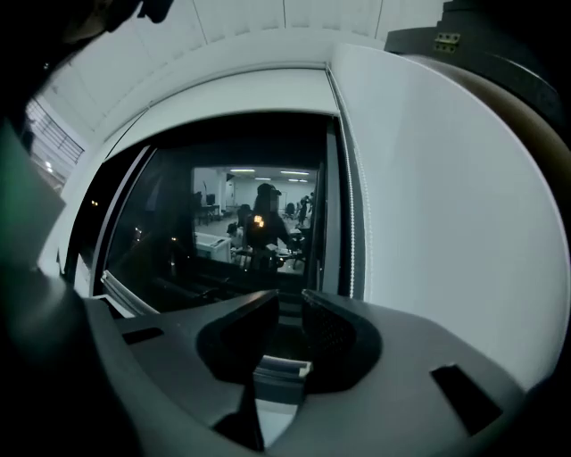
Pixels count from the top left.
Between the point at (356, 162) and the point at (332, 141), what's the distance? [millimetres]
130 millimetres

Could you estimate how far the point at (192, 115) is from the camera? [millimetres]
397 millimetres

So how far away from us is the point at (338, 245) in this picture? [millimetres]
261 millimetres

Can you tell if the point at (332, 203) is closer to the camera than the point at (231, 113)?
yes

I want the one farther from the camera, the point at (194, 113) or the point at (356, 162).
the point at (194, 113)

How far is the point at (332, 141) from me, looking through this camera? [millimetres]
370 millimetres

